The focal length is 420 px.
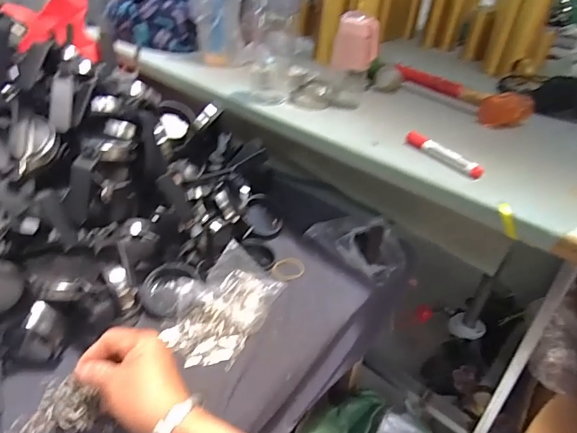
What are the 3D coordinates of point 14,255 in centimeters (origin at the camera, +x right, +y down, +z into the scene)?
(-32.2, 4.5, 50.0)

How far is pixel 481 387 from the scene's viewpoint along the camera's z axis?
0.900 meters

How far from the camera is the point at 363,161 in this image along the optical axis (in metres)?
0.589

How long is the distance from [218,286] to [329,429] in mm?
394

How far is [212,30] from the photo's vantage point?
0.882m

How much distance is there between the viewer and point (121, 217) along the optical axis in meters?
0.535

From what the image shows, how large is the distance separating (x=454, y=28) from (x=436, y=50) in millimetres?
98

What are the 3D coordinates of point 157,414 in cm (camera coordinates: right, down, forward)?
(-10.6, 16.0, 34.5)

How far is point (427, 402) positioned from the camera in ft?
2.891

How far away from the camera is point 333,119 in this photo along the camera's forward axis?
73.0 centimetres

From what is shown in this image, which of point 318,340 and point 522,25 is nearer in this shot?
point 318,340

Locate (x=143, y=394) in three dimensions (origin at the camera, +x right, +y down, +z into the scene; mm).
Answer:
(-119, 146, 351)

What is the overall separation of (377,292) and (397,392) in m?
0.436

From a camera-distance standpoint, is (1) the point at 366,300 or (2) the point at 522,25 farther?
(2) the point at 522,25

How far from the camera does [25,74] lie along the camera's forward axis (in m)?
0.504

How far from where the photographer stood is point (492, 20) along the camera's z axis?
4.235ft

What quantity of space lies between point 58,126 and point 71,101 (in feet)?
0.125

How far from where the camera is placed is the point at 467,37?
4.784 ft

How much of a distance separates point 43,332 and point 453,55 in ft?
5.028

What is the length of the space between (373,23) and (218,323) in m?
0.526

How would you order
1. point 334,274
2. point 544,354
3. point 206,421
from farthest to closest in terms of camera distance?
point 544,354 → point 334,274 → point 206,421

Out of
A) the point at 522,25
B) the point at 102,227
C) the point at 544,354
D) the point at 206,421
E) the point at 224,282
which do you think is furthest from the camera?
the point at 522,25

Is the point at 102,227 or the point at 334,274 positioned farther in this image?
the point at 334,274
